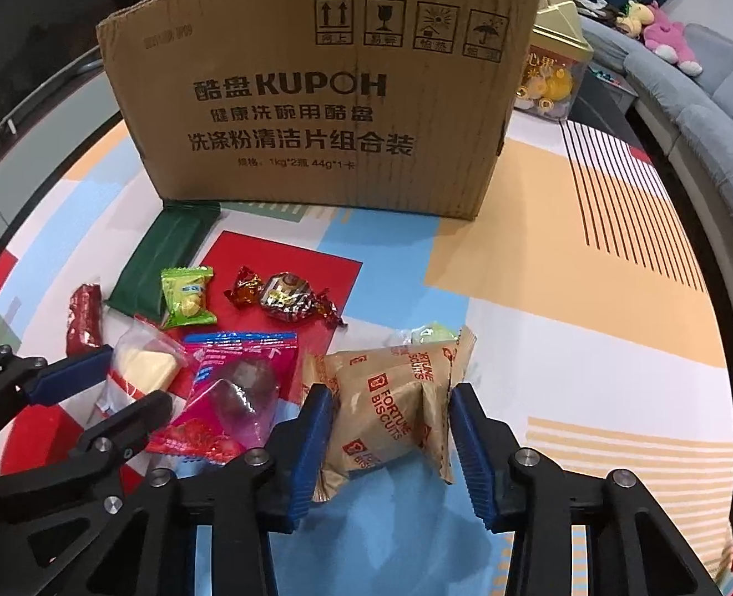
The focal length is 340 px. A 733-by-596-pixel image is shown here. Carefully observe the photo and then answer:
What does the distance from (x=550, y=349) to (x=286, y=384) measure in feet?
0.441

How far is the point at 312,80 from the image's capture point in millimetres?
137

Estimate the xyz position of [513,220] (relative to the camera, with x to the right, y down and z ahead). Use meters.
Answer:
(0.098, -0.052, 0.211)

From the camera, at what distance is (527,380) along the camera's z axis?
152 mm

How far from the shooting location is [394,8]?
10.2cm

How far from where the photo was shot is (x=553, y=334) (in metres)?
0.165

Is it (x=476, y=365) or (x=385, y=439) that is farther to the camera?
(x=476, y=365)

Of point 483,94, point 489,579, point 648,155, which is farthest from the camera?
point 648,155

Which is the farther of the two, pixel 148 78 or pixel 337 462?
pixel 148 78

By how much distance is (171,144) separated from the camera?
0.174m

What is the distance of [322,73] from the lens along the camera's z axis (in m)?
0.133

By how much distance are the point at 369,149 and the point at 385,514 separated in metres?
0.175

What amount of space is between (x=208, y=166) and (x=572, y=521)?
243mm

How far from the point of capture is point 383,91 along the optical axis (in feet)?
0.457

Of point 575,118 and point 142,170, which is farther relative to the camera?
point 575,118

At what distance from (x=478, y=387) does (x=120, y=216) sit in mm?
288

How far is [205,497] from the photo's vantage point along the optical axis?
0.209ft

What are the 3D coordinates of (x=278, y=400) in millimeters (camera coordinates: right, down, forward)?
(-40, 46, 146)

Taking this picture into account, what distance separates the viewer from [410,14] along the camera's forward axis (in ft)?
0.339

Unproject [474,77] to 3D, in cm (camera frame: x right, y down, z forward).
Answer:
(4.6, -9.9, 12.4)

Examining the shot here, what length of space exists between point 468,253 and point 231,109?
0.518 ft

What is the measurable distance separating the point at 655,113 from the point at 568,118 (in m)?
1.153

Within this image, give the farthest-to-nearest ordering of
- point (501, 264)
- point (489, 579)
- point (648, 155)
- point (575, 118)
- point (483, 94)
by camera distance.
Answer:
point (648, 155) > point (575, 118) > point (501, 264) > point (483, 94) > point (489, 579)
